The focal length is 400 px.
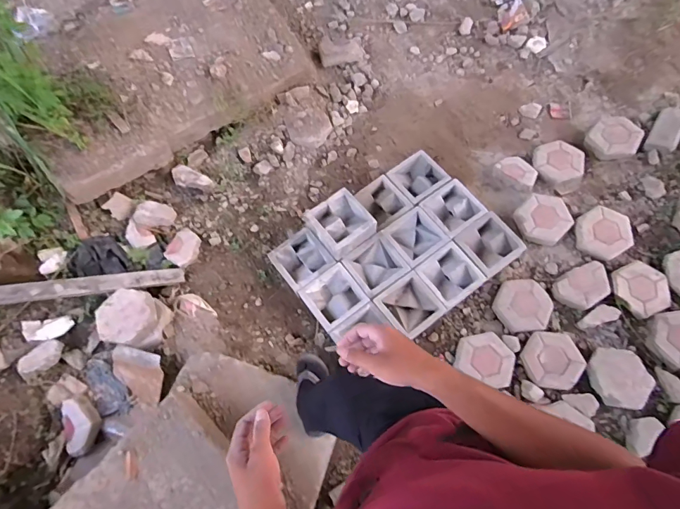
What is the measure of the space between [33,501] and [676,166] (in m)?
2.763

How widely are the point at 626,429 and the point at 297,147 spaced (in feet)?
5.617

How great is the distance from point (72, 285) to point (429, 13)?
212.7 centimetres

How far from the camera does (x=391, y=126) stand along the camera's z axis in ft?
6.306

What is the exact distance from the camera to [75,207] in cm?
159.8

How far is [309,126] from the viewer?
1.871m

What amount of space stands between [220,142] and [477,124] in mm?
1205

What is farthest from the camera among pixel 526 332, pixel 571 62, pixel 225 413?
pixel 571 62

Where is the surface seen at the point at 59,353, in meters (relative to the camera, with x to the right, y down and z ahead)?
(-1.075, 0.379, 1.539)

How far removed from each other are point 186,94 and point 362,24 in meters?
1.023

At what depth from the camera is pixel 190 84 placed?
161.3 cm

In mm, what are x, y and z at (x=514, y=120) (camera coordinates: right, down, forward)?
(830, -636, 1904)

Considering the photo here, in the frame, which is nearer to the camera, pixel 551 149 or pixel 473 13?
pixel 551 149

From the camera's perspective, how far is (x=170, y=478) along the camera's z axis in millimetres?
1156

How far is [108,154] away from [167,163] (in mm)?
237

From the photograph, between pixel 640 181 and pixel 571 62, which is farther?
pixel 571 62

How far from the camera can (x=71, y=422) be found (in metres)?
1.413

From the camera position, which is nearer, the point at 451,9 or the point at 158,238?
the point at 158,238

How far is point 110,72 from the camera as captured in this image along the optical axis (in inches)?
61.63

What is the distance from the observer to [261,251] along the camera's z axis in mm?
1702

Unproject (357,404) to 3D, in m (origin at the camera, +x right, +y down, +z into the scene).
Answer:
(0.033, 0.292, 0.779)

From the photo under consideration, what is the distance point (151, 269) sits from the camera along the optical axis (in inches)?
64.38

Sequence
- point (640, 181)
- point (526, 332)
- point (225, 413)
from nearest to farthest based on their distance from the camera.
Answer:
point (225, 413) → point (526, 332) → point (640, 181)
